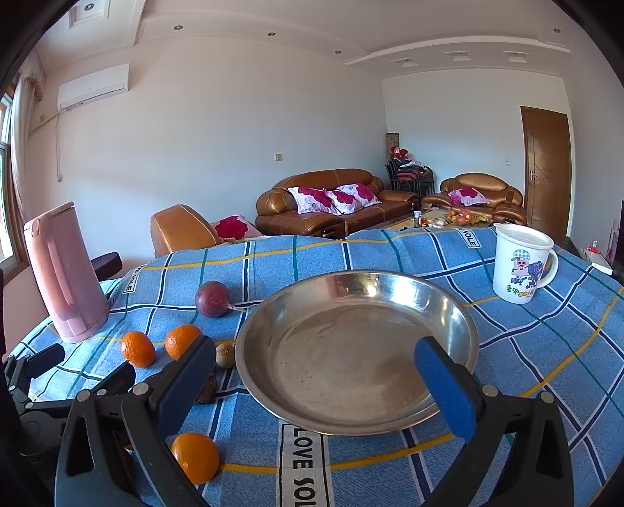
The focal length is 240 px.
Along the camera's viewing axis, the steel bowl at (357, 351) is 23.7 centimetres out.
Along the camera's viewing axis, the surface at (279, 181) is 275.8 centimetres out.
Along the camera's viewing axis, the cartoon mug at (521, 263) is 23.2 centimetres out.
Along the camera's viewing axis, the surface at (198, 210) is 222.6 centimetres out.
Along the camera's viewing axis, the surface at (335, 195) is 261.2 centimetres out.
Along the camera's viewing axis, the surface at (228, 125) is 217.0 centimetres out.
